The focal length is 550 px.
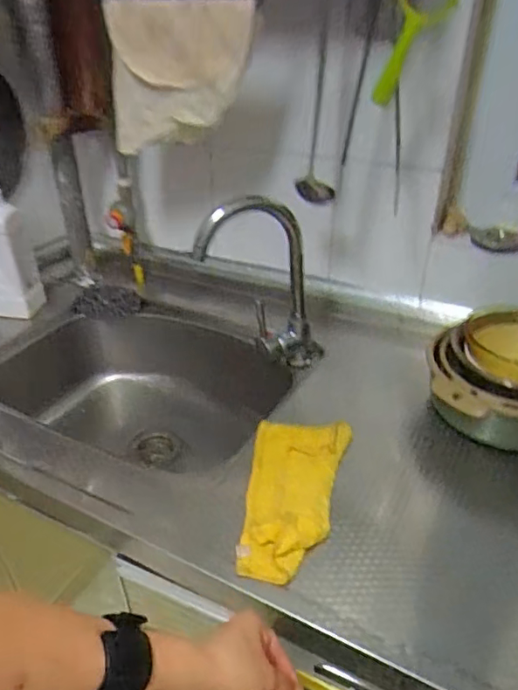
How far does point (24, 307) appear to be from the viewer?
1036mm

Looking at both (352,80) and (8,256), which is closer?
(352,80)

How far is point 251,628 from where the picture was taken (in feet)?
1.50

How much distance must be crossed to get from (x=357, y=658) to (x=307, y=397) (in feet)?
2.08

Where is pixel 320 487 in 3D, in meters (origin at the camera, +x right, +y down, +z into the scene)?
(0.074, 0.173, 0.656)

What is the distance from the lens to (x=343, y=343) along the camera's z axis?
1.06m

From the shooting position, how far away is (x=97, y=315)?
1.10 metres

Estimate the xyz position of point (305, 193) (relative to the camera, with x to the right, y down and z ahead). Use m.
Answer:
(0.069, -0.226, 0.831)

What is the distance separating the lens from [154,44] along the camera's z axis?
33.34 inches

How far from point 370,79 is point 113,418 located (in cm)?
82.6

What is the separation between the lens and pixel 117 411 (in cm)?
118.3

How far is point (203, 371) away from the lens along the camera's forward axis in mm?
1159

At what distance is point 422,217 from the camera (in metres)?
0.89

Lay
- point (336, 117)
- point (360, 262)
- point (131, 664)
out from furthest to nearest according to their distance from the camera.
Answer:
point (360, 262)
point (336, 117)
point (131, 664)

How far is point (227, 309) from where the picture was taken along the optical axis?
45.19 inches

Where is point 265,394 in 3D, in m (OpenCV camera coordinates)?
(0.015, 0.107, 1.172)

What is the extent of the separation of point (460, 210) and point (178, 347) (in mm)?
585

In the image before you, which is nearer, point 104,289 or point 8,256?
point 8,256

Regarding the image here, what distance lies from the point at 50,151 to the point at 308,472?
0.80 metres

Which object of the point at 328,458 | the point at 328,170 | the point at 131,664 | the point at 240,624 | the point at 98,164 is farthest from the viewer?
the point at 98,164

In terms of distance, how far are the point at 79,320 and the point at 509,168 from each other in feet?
2.70

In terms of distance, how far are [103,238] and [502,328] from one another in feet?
2.76

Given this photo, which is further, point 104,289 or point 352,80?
point 104,289
